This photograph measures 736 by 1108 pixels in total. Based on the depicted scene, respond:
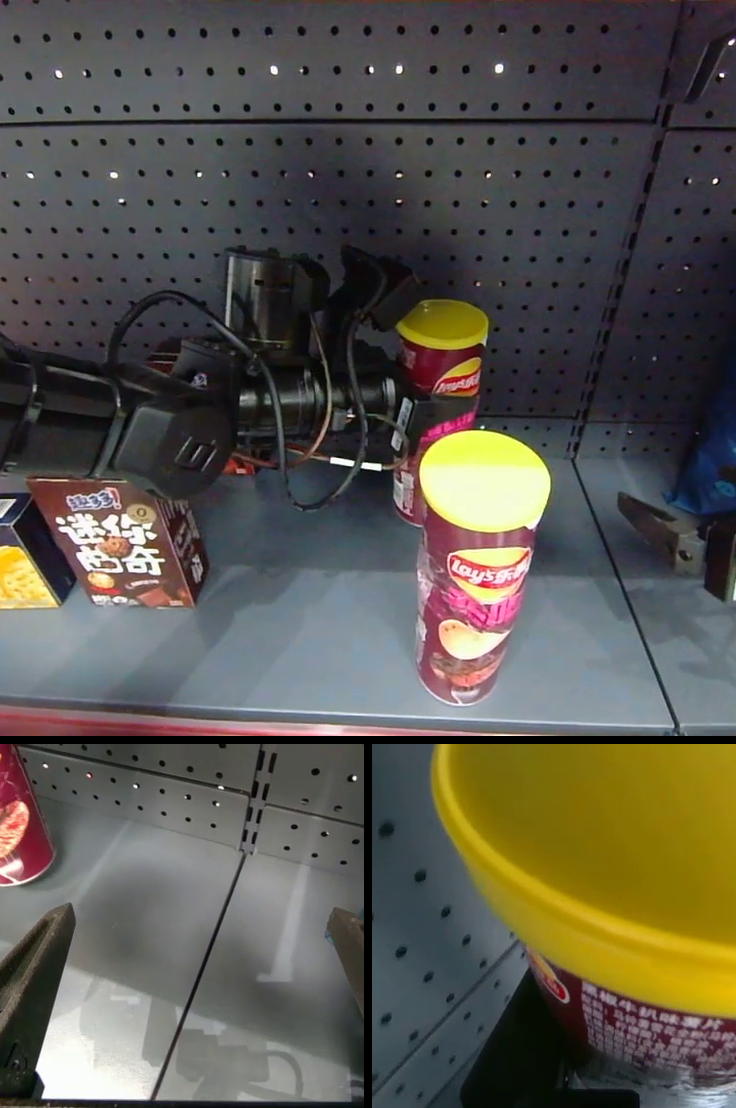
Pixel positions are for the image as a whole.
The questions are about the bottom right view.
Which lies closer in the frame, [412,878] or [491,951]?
[412,878]

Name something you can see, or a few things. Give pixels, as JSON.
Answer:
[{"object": "yellow lid", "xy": [714, 862]}]

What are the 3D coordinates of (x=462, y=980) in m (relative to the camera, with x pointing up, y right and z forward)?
(-0.033, -0.054, 0.236)

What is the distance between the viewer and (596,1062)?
0.071m

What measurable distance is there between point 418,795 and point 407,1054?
14.5 cm

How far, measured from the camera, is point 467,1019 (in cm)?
25.5

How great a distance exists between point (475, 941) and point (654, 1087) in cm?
17.8

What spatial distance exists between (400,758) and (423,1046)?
0.160m

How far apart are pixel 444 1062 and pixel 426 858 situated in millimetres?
140

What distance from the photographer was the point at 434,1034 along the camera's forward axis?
0.777ft

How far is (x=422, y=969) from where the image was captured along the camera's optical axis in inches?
8.25

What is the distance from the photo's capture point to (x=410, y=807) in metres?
0.161

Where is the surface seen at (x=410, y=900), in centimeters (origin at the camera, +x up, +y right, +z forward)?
(1.2, -6.4, 18.3)

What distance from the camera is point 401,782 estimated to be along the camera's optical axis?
0.504ft

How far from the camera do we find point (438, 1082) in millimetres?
256

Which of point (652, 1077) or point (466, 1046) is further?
point (466, 1046)

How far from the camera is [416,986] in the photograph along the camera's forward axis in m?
0.211

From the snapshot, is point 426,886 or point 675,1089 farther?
point 426,886
